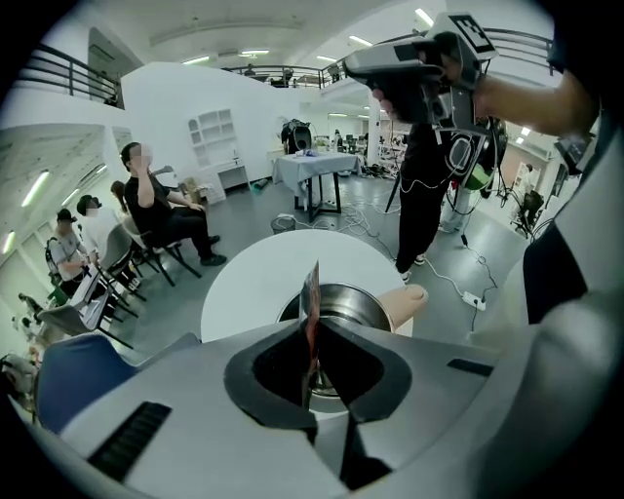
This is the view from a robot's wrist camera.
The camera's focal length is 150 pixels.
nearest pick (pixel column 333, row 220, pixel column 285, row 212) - Pixel column 333, row 220
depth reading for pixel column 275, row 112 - 3.20 meters
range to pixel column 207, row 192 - 3.04 meters
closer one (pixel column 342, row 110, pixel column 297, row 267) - Pixel column 297, row 267
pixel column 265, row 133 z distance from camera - 3.39 meters
